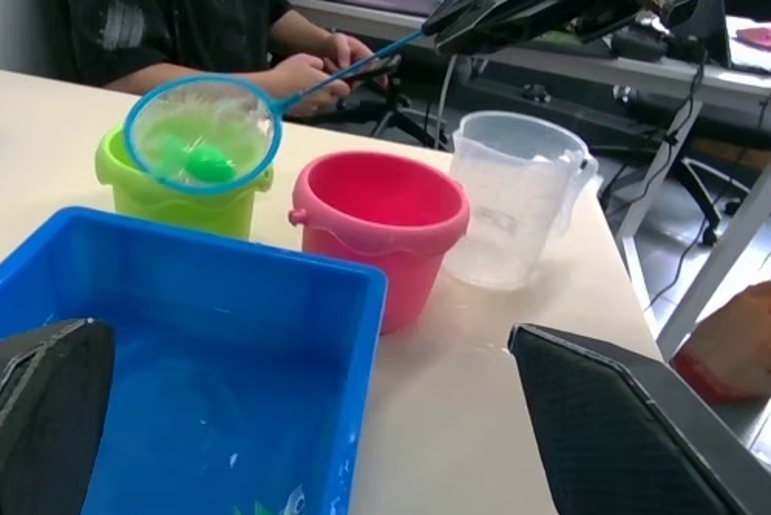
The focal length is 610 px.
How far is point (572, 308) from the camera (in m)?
0.462
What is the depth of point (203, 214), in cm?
36.2
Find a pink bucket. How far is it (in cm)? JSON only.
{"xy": [407, 195], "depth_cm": 41.6}
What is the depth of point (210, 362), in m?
0.358
